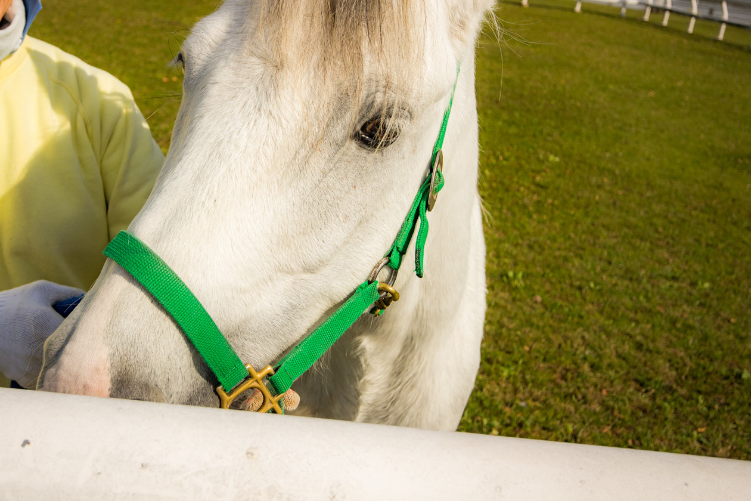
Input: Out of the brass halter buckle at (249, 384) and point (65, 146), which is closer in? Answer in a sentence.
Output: Between the brass halter buckle at (249, 384) and point (65, 146), the one that comes first in depth is the brass halter buckle at (249, 384).
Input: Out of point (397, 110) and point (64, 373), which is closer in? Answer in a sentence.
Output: Between point (397, 110) and point (64, 373), the one that comes first in depth is point (64, 373).
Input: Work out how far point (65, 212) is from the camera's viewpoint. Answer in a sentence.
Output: By my estimate, point (65, 212) is 26.4 inches from the camera.
